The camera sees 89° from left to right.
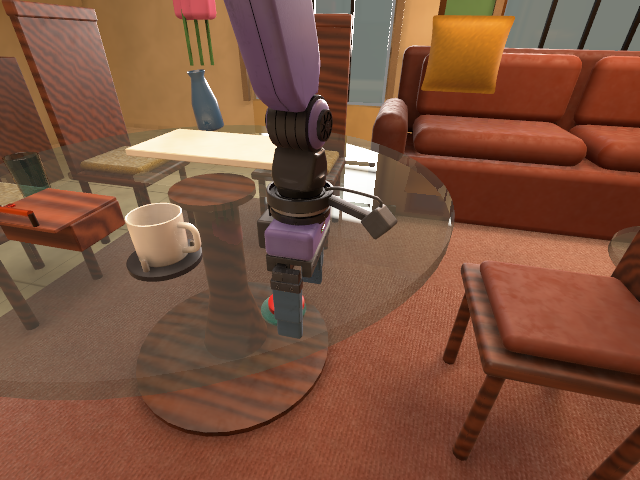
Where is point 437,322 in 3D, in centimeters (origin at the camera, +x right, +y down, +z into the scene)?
(54.0, 37.9, 150.0)

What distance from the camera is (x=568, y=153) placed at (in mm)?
1994

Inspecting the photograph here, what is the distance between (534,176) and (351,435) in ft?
6.175

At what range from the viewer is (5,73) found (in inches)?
93.66

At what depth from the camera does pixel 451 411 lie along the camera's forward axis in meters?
1.139

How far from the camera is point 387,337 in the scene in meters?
1.418

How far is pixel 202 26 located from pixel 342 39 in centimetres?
280.2

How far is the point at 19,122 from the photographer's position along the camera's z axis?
2510 millimetres

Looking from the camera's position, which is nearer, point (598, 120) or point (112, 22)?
point (598, 120)

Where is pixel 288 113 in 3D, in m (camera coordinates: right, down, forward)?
(-0.027, -0.108, 0.280)

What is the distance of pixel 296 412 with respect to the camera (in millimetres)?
1125

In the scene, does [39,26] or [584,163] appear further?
[584,163]

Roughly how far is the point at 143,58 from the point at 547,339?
195.50 inches

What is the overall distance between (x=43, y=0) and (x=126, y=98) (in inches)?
46.15

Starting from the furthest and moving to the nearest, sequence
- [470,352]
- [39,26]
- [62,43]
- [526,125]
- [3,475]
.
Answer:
1. [526,125]
2. [62,43]
3. [39,26]
4. [470,352]
5. [3,475]

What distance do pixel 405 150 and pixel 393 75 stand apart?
5.403 feet

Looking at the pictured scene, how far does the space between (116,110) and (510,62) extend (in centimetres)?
258.5

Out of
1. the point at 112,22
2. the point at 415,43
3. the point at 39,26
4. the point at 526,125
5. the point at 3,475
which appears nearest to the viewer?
the point at 3,475

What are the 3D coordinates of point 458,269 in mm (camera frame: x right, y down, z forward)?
(786, 168, 1855)

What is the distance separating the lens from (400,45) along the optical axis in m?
3.396

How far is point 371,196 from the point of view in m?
0.309

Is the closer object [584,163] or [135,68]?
[584,163]

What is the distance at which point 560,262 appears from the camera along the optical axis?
1935 mm
